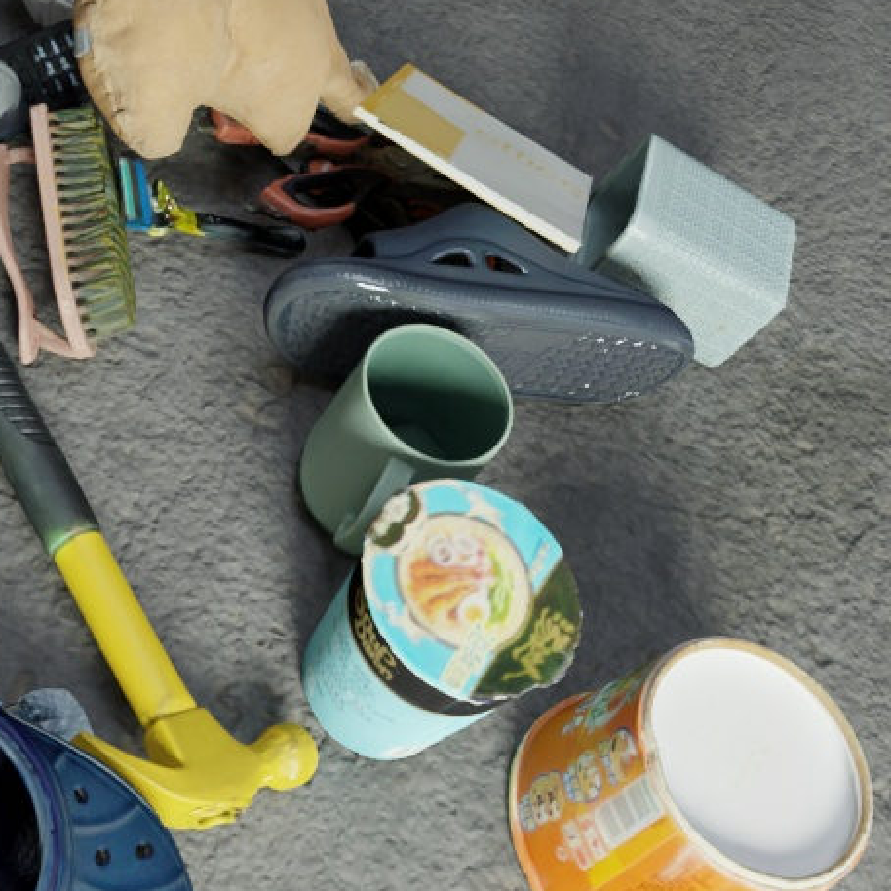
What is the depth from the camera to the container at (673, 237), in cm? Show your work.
Edge pixels: (602, 179), (771, 321)
True size across the line of sight ≈ 13.6 cm
Size in pixels = √((771 - 602)² + (321 - 179)²) = 221 px
Focal length ≈ 1790 px
Depth = focal length × true size / size in pixels = 1790 × 13.6 / 221 = 110.2 cm
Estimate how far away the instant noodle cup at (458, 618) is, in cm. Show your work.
Edge pixels: (308, 637), (580, 636)
True size across the line of sight ≈ 13.0 cm
Size in pixels = √((580 - 308)² + (637 - 636)²) = 272 px
Depth = focal length × true size / size in pixels = 1790 × 13.0 / 272 = 85.6 cm
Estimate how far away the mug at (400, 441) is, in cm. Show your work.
Edge pixels: (300, 494), (498, 368)
True size across the line of sight ≈ 12.0 cm
Size in pixels = √((498 - 300)² + (494 - 368)²) = 235 px
Depth = focal length × true size / size in pixels = 1790 × 12.0 / 235 = 91.4 cm
